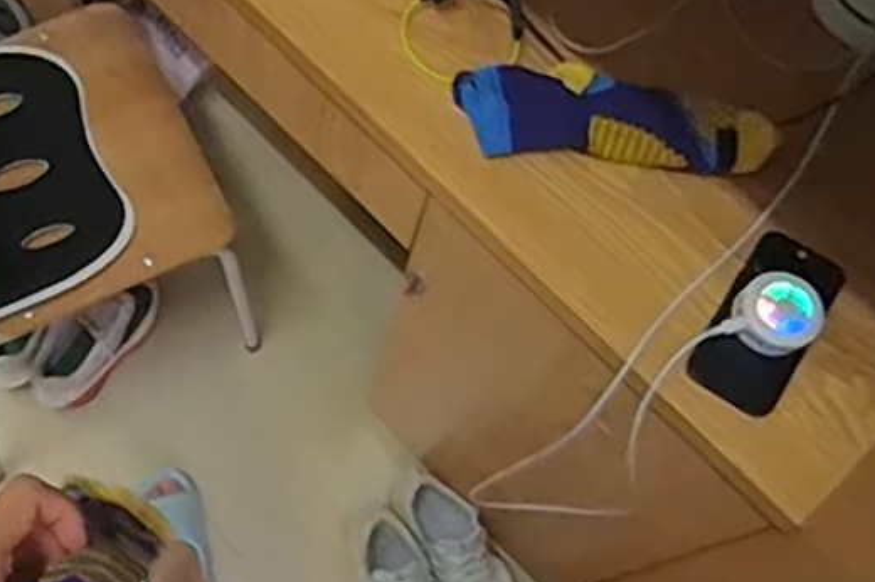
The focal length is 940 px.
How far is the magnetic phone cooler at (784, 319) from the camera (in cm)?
69.9
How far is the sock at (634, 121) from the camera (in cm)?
74.6
